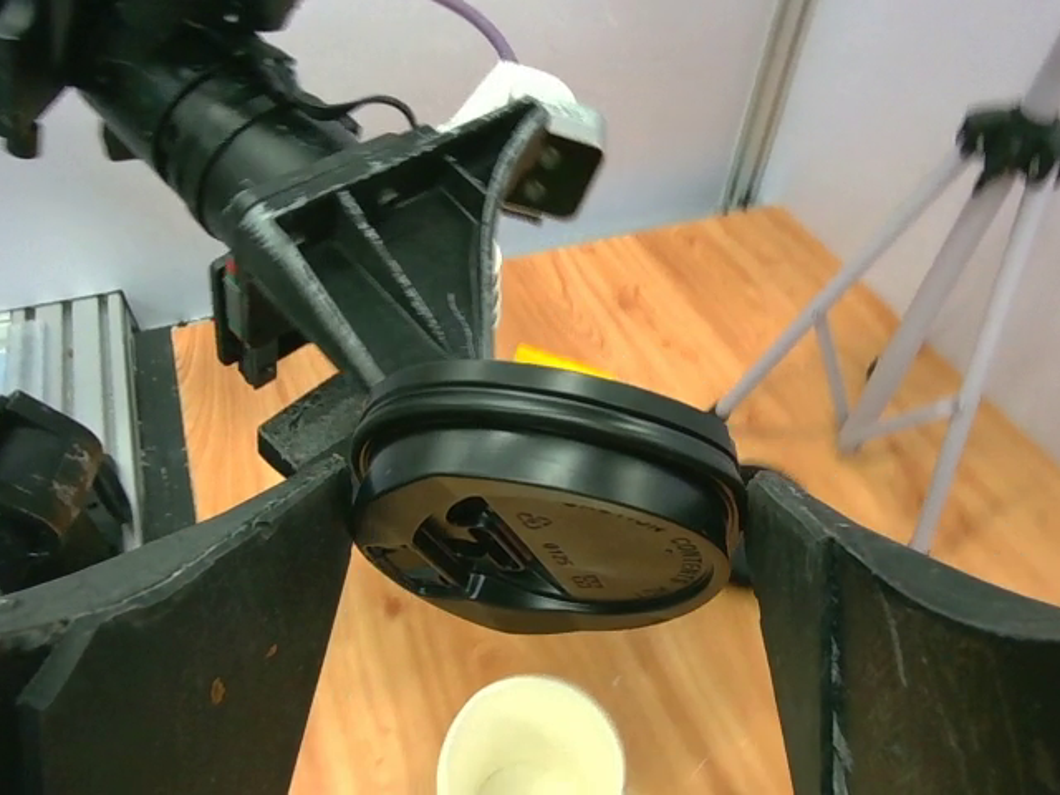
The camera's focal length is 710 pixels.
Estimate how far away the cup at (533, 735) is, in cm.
34.7
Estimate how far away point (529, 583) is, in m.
0.147
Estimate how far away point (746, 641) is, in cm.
50.4
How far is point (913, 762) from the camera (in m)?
0.074
